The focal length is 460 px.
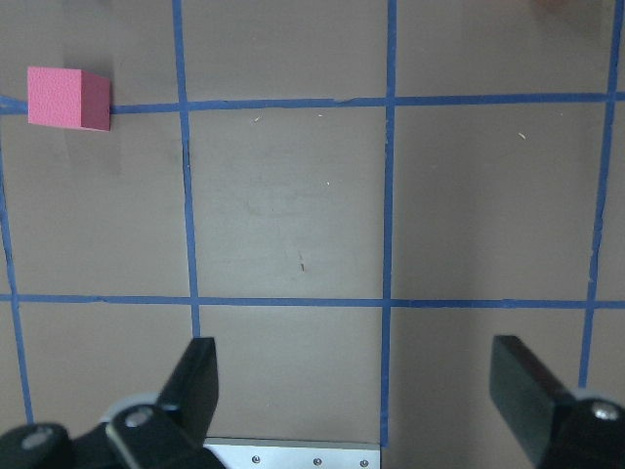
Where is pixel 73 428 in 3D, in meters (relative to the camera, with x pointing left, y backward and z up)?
(0.336, -0.619, -0.266)

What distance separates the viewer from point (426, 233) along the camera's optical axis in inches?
21.25

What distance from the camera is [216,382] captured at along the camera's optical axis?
0.145 meters

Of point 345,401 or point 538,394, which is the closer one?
point 538,394

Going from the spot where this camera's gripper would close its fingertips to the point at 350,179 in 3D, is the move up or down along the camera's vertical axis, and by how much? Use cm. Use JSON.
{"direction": "up", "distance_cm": 10.1}

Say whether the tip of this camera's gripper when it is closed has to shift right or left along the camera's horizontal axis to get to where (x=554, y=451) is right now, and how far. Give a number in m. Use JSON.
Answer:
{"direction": "right", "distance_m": 0.031}

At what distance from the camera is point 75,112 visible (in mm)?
485

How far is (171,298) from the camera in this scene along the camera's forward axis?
0.577m

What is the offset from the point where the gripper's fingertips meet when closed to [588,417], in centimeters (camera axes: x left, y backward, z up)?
(-4.5, 6.3, -0.1)

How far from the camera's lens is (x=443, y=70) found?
507 mm

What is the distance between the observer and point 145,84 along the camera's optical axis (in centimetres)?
53.2

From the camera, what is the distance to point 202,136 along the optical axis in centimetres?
53.8

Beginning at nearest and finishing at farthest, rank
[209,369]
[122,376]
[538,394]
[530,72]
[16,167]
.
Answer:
[538,394]
[209,369]
[530,72]
[16,167]
[122,376]

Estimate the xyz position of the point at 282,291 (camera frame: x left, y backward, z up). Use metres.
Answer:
(0.047, -0.565, -0.073)

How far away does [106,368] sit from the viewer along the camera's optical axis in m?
0.600

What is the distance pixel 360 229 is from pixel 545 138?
0.231 metres

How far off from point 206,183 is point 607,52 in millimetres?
471

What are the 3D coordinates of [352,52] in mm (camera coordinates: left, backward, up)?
(-35, -510, 202)

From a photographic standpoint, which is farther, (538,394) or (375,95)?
(375,95)

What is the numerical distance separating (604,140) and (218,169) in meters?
0.441

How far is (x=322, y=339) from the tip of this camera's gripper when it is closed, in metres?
0.424

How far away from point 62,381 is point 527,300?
23.94 inches

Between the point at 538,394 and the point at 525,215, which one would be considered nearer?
the point at 538,394

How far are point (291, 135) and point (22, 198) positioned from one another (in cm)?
34.6

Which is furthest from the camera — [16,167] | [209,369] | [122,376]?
[122,376]

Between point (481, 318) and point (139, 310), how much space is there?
1.404 feet

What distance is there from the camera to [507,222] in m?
0.531
